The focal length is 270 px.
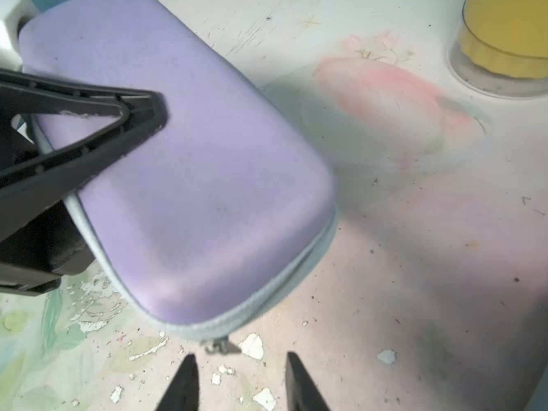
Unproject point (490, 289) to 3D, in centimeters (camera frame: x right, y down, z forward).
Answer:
(15.6, 5.7, 22.8)

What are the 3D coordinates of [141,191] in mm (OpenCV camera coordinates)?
(-48, -4, 93)

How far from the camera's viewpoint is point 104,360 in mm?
233

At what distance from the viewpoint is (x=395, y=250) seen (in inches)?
9.73

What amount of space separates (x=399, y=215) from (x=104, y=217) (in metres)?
0.24

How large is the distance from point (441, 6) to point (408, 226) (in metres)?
0.27

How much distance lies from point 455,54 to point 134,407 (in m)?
0.43

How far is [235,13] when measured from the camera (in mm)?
421

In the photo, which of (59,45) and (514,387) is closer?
(59,45)

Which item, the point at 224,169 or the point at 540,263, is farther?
the point at 540,263

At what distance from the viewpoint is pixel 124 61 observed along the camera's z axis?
10.9 centimetres

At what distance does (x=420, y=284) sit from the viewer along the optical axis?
234 mm

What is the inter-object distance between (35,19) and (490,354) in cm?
33.7

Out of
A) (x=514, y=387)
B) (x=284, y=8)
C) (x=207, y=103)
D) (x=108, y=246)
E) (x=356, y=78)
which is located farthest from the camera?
(x=284, y=8)

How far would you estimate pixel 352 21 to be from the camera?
371 millimetres

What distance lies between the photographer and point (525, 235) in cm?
24.2

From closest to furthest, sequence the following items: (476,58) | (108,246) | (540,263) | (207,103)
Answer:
(108,246), (207,103), (540,263), (476,58)

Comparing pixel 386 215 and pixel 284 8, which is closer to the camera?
pixel 386 215

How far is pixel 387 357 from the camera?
8.50 inches

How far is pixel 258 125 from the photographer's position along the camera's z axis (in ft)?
0.35

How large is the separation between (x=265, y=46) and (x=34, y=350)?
1.406 ft

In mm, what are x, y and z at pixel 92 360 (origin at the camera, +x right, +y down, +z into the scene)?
(-170, 136, 234)

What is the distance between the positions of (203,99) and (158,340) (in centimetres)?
21.4
